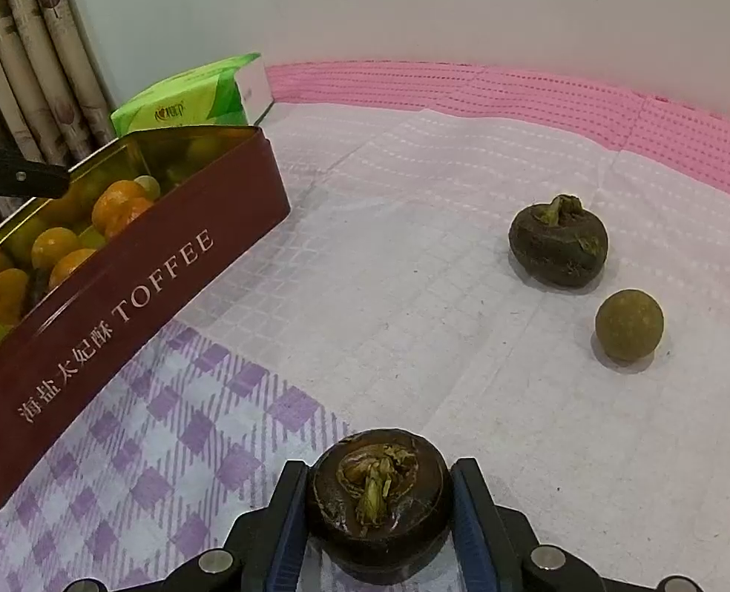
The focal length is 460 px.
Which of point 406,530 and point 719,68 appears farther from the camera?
point 719,68

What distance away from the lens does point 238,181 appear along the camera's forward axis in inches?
8.43

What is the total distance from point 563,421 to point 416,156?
0.643 ft

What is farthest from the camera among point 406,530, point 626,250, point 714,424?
point 626,250

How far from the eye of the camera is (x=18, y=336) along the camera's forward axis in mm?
138

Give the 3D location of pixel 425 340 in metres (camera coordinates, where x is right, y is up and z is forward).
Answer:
(0.021, -0.016, 0.161)

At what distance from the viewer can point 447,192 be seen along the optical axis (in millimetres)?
236

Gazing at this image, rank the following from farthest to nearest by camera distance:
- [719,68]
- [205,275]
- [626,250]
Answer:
[719,68] > [205,275] > [626,250]

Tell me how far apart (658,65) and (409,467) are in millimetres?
399

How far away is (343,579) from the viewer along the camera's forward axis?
4.01 inches

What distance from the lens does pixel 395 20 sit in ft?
1.470

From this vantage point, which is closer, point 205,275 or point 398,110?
point 205,275

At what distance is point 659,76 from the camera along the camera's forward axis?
1.007ft

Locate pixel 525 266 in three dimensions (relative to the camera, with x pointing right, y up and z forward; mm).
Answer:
(63, 13, 173)

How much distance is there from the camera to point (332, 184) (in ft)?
0.870

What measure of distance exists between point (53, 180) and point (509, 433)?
6.45 inches

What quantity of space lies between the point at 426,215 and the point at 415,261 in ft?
0.123

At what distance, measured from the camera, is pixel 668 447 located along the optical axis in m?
0.111

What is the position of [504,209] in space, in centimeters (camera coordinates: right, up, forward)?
(6.8, 4.4, 21.5)

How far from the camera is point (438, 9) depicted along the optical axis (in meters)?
0.410

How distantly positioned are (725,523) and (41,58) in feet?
4.549

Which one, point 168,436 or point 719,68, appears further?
point 719,68

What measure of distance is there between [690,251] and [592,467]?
125 millimetres
